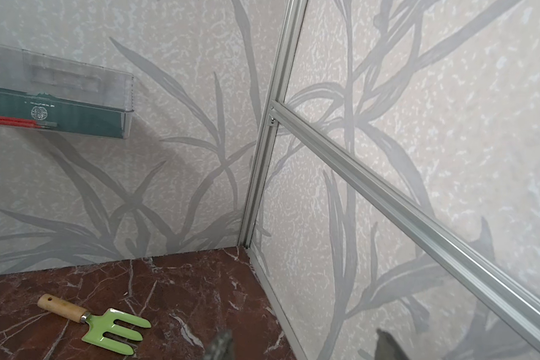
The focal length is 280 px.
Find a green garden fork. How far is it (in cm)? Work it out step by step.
Position in the image: (102, 323)
Opposite edges: (37, 303), (141, 339)
Span in the image = sqrt((141 - 37)**2 + (339 - 303)**2) = 110 px
Physical span ~ 19.0 cm
Depth = focal length * physical span / span in the image = 280 * 19.0 / 110 = 48.4 cm
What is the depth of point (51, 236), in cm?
61.0
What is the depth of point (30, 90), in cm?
48.3
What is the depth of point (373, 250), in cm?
46.7
